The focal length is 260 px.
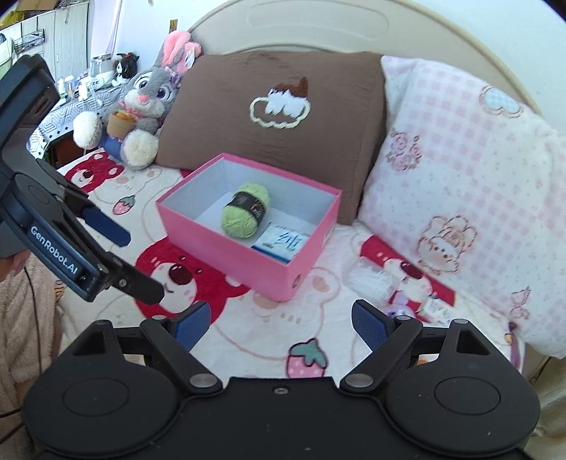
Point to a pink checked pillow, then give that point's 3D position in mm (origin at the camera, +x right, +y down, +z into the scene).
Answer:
[460,177], at (307, -116, 363)

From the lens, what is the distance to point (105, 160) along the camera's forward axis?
0.75 metres

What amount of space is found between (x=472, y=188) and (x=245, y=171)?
462mm

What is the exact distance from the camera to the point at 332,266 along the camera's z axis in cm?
49.2

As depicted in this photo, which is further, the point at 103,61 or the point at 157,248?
the point at 103,61

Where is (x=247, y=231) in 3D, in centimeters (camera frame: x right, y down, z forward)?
(-6.3, -2.6, 50.3)

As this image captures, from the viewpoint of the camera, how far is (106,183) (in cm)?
67.0

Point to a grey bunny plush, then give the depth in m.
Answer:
(142, 110), 0.669 m

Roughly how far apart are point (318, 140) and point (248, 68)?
0.29m

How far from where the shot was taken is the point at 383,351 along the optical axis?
69 millimetres

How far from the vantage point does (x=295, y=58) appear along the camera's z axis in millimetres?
476

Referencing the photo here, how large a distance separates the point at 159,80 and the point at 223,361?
820 millimetres

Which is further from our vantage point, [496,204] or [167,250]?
[167,250]

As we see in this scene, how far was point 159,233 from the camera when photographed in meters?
0.55

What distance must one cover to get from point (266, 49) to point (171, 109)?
1.124ft

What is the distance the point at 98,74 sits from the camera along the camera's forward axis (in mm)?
1056

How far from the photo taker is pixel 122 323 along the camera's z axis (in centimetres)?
38.0

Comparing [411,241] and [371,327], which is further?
[411,241]

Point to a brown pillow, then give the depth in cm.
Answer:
(283,106), 49.5 cm

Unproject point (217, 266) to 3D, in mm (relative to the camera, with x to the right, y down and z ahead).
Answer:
(-113, 38, 468)
